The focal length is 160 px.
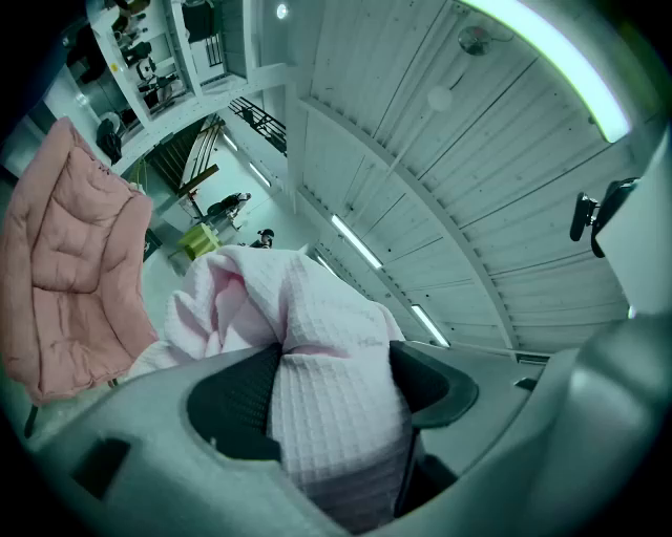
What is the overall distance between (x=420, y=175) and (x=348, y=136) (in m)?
0.93

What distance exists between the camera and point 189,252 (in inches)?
66.55

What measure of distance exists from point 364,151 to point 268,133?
13.736 ft

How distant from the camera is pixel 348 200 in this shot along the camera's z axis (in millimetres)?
2667

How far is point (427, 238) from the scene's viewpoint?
1.96m

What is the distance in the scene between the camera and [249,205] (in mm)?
4024

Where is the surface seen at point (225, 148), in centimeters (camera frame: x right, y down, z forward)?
(-375.6, -397.8, 394.4)

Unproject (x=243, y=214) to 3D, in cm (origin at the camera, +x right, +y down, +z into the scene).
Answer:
(-262.1, -145.0, 394.8)

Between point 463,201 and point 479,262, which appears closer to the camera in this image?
point 463,201

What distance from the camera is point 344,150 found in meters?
1.92

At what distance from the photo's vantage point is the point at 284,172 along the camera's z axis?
3645 millimetres

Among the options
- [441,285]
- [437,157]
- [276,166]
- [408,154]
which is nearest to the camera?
[437,157]

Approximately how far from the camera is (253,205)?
405.6 centimetres

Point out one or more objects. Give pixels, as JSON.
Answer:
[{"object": "cloth", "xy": [315, 336]}, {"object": "seat", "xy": [67, 273]}]

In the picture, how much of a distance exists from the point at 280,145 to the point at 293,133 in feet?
7.34

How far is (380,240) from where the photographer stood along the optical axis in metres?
2.79

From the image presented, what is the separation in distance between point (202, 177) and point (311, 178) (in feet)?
8.92

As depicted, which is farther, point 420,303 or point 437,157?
point 420,303
